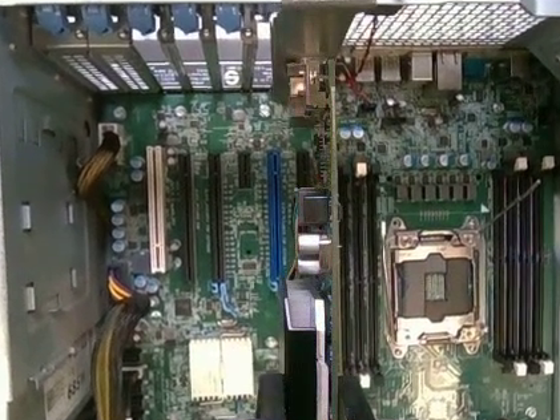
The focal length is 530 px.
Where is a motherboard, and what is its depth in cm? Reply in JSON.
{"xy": [213, 165], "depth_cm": 36.0}
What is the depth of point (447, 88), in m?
0.34
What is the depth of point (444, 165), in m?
0.37
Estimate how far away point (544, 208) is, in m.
0.39
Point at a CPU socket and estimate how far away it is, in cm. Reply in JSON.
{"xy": [435, 277], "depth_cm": 37.9}
